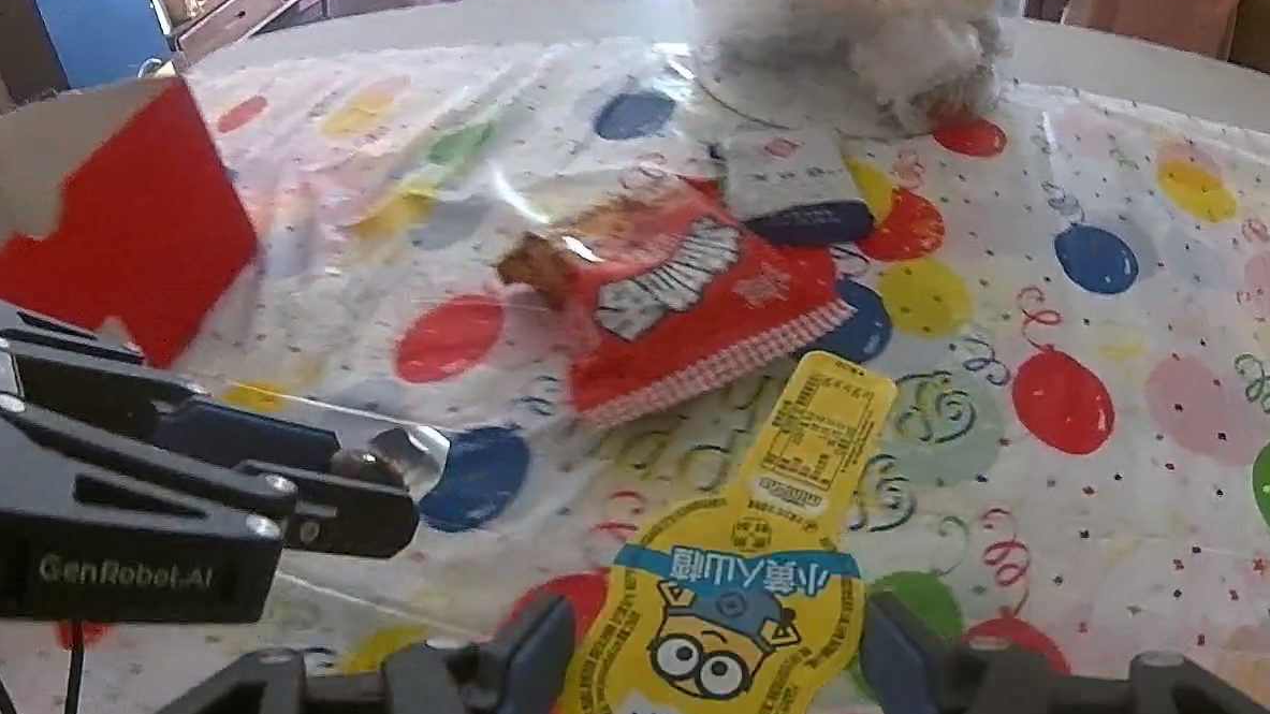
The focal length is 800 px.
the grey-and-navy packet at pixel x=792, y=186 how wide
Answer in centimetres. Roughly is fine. 6cm
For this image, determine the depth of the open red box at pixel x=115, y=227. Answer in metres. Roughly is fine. 0.27m
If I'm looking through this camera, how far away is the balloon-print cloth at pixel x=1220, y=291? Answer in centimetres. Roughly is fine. 31cm
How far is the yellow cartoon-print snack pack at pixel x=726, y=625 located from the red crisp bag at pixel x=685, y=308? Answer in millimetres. 149mm
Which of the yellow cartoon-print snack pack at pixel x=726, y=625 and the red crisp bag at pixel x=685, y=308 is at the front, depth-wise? the yellow cartoon-print snack pack
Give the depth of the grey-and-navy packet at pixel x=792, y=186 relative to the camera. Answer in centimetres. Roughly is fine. 34cm
